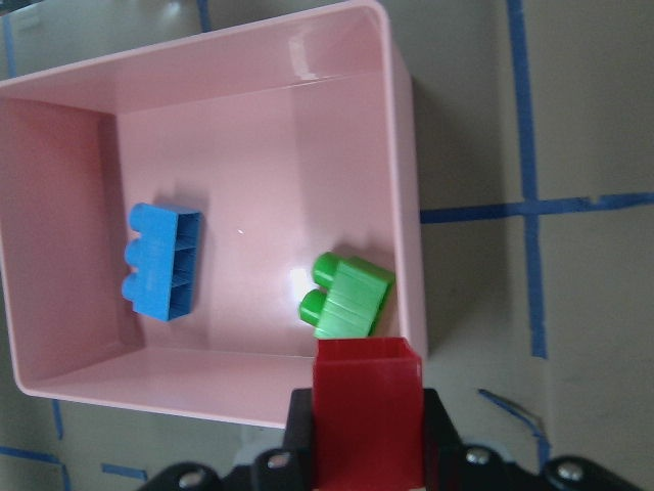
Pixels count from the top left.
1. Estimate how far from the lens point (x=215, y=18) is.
39.7 centimetres.
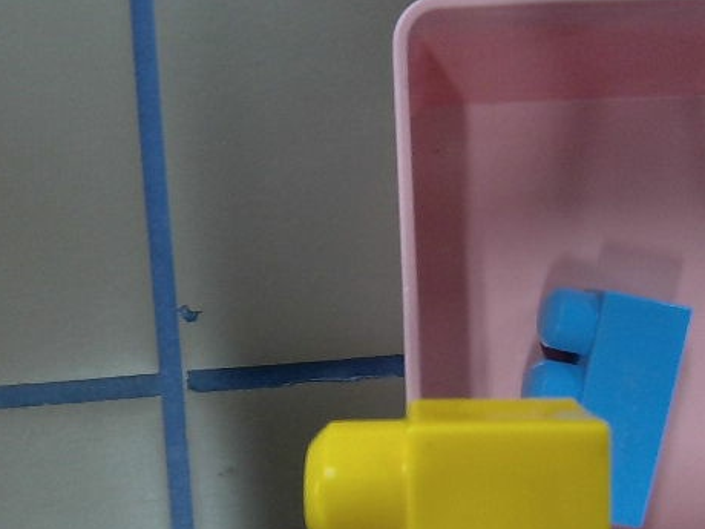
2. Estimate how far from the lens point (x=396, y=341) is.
32.2 centimetres.
